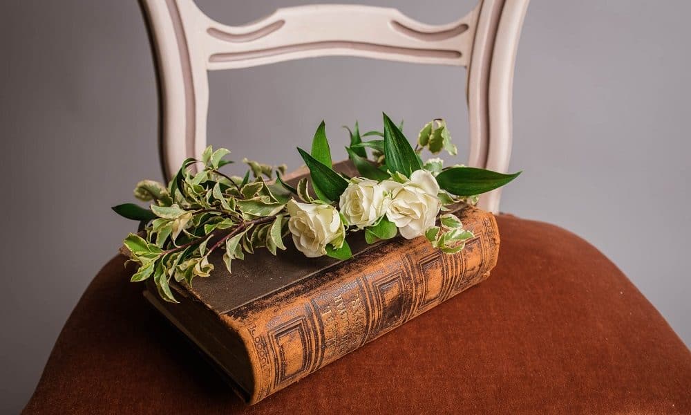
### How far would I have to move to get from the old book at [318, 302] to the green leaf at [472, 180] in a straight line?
Roughly 15.6 cm

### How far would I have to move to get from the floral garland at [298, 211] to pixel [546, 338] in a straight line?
Roughly 23.5 cm

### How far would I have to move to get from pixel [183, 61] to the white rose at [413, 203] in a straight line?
Roughly 30.9 cm

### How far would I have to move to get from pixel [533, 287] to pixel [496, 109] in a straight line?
Roughly 21.2 cm

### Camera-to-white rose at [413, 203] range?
Roughly 74.1 cm

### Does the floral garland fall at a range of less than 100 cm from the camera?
Yes

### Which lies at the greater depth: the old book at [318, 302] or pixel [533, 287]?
Pixel [533, 287]

